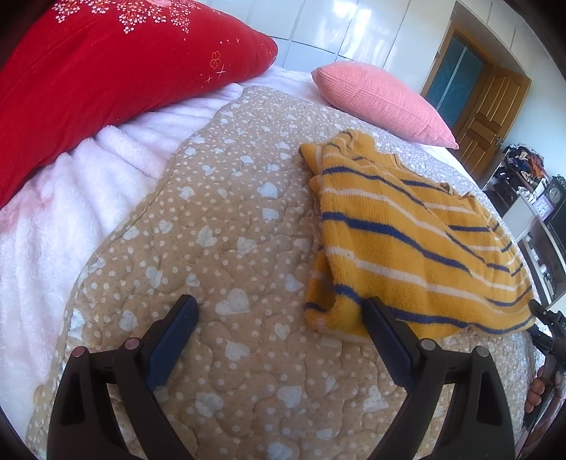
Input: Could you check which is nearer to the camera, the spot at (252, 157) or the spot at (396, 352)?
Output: spot at (396, 352)
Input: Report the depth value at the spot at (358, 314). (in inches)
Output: 3.8
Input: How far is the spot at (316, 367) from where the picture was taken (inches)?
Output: 3.8
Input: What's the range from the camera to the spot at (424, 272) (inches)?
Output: 4.3
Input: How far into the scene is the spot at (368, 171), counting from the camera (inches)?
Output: 5.4
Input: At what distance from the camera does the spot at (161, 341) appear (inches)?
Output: 2.6
